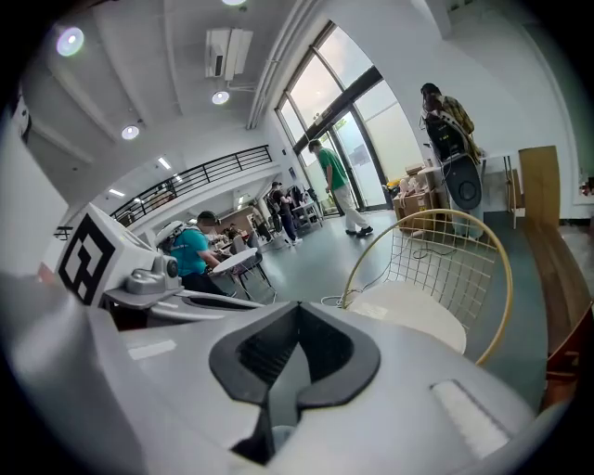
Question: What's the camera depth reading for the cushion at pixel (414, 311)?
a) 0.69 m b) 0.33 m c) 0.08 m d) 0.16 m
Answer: b) 0.33 m

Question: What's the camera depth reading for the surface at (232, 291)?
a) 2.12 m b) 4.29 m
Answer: a) 2.12 m

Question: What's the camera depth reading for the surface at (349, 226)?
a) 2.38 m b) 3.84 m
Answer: a) 2.38 m

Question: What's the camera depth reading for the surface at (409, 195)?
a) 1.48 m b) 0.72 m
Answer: a) 1.48 m

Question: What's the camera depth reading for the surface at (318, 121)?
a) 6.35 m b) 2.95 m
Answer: b) 2.95 m

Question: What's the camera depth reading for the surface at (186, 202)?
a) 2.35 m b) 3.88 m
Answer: b) 3.88 m

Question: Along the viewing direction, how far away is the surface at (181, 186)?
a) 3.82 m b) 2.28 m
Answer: a) 3.82 m

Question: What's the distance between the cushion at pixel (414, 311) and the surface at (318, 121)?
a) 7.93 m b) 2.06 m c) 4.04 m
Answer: c) 4.04 m

